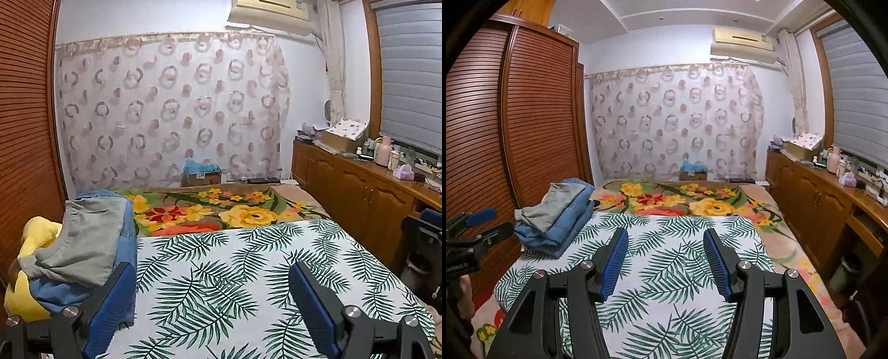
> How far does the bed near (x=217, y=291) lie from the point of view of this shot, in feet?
Measured from the camera, the bed near (x=217, y=291) is 1.2 ft away.
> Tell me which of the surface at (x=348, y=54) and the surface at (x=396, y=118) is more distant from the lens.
Comparing how far the surface at (x=348, y=54) and the surface at (x=396, y=118) are from the camera, the farther is the surface at (x=348, y=54).
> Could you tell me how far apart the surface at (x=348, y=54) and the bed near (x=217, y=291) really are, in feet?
distance from the surface at (x=348, y=54) to the bed near (x=217, y=291) is roughly 8.2 ft
